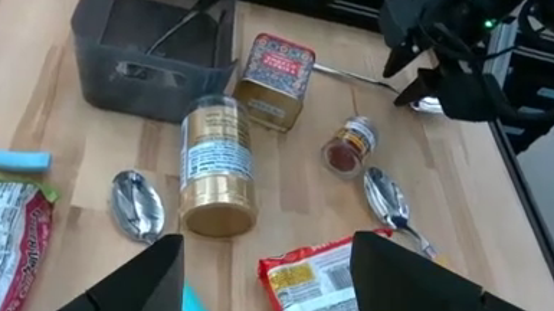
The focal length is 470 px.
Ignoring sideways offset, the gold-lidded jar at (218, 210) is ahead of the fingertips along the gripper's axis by 21.7 centimetres.
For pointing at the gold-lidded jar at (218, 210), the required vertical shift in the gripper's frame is down.
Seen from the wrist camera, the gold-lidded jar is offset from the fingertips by 1.8 centimetres to the left.
